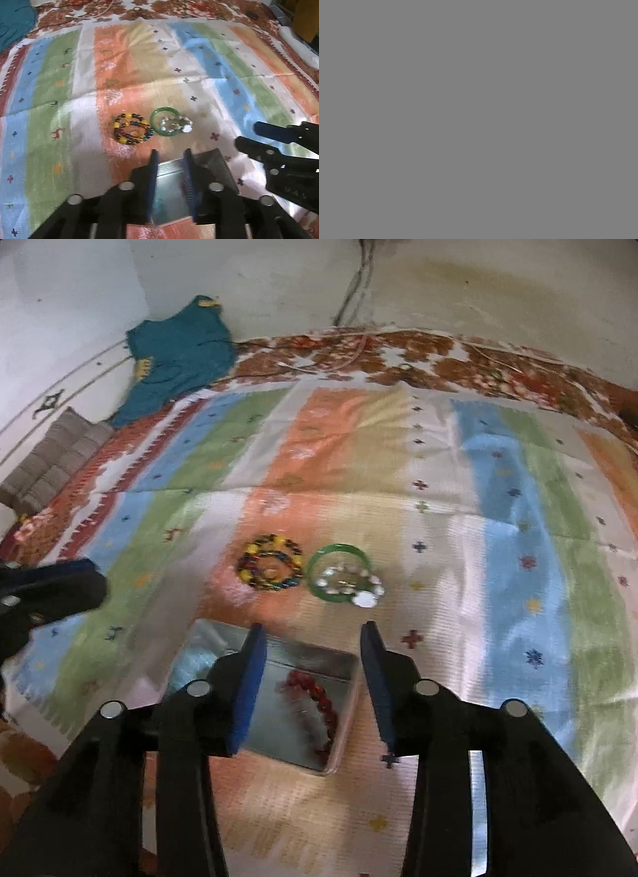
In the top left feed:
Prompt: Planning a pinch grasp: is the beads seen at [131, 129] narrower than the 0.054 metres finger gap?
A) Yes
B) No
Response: B) No

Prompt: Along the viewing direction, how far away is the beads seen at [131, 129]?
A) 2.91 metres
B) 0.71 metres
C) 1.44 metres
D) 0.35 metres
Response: D) 0.35 metres

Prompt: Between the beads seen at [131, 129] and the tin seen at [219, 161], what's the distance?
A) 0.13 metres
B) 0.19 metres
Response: B) 0.19 metres

